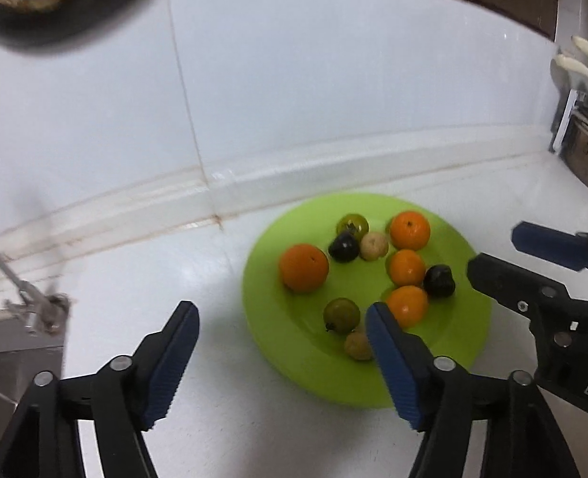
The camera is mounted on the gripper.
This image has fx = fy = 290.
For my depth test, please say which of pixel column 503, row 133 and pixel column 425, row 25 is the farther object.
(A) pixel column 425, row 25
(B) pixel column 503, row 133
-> B
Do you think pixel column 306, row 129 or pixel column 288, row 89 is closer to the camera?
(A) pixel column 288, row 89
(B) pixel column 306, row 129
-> A
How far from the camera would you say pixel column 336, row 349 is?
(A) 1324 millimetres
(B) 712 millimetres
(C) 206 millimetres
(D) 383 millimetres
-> C
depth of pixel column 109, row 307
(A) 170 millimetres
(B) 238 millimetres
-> B
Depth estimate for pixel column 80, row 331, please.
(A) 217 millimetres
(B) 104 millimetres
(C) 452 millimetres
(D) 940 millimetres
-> A
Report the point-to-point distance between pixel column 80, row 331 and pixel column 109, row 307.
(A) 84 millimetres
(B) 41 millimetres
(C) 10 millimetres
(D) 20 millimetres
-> B
